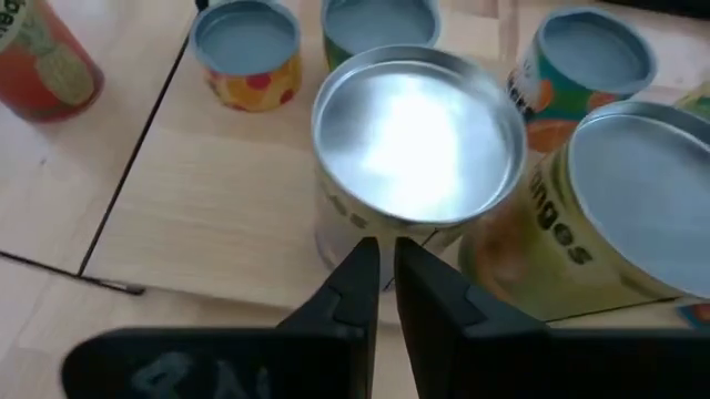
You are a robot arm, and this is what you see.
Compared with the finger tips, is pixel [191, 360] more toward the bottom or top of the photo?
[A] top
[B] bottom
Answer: B
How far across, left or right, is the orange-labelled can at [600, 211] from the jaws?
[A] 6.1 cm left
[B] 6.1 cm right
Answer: B
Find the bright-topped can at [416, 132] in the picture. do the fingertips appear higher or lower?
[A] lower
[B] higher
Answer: A
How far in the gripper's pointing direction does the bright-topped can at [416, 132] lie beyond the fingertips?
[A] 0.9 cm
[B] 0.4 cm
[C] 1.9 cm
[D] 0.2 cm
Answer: C
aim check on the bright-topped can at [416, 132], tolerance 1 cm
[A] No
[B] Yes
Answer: A
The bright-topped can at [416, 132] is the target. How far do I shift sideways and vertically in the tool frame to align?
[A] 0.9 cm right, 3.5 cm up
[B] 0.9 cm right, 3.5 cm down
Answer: A
